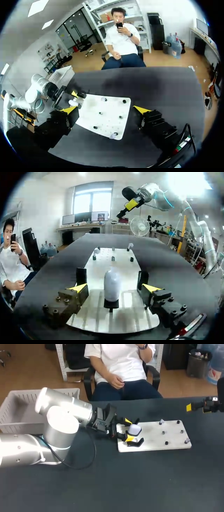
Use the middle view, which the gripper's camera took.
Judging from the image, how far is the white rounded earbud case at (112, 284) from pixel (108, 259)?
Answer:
Around 0.155 m.
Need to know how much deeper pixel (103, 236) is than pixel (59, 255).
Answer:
Approximately 0.286 m.
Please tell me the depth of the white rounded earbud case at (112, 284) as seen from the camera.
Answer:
That's 0.089 m.
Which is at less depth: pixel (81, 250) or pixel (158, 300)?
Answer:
The closer one is pixel (158, 300).
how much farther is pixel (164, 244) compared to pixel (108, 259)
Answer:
by 0.261 m
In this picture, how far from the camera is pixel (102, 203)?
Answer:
Approximately 2.322 m.
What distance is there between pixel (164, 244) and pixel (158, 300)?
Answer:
I get 0.598 m.
